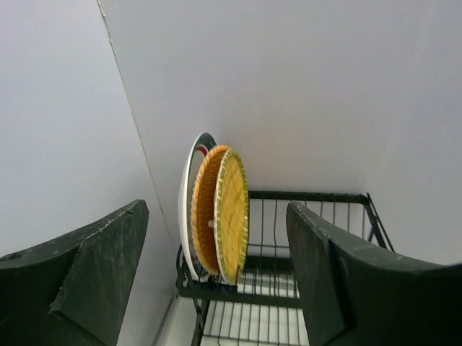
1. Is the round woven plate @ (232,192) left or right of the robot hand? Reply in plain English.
Aligning the TCP with the round woven plate @ (232,192) requires a shift to the right.
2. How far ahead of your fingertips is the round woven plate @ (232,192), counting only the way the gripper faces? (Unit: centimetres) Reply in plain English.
Projected onto the approach axis, the distance from the fingertips to the round woven plate @ (232,192) comes to 16.1 cm.
